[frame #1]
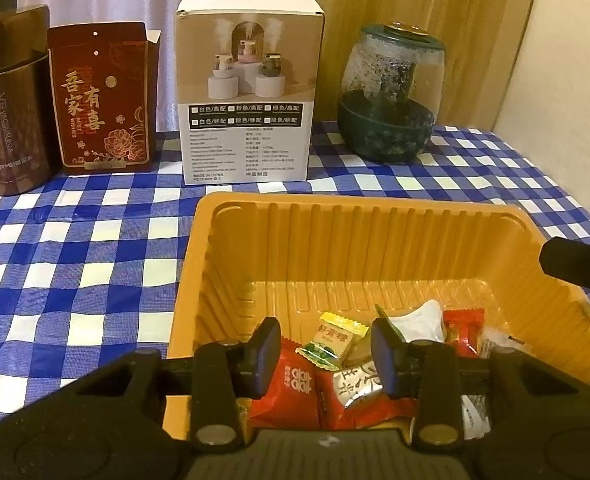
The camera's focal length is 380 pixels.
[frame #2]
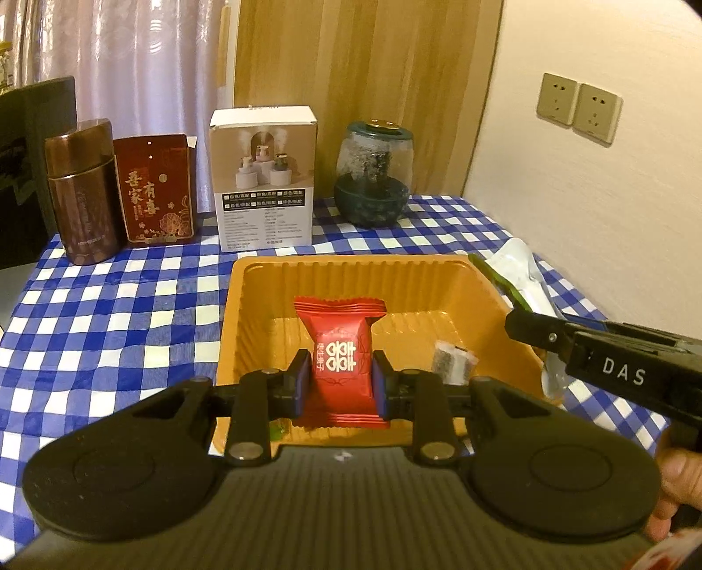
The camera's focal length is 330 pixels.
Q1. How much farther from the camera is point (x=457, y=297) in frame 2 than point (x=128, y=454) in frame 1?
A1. 31.8cm

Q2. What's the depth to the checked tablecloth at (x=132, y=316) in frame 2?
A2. 31.8cm

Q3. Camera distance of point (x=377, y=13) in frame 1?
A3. 43.6cm

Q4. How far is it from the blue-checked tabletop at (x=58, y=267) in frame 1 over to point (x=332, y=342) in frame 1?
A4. 23.1cm

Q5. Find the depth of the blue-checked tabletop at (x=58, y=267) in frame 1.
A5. 27.5cm

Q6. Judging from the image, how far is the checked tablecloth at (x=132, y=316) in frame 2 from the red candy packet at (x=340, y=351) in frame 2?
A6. 29.5cm

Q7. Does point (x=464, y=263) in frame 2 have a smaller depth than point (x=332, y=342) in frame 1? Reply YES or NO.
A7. NO

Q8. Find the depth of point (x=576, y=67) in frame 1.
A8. 41.3cm

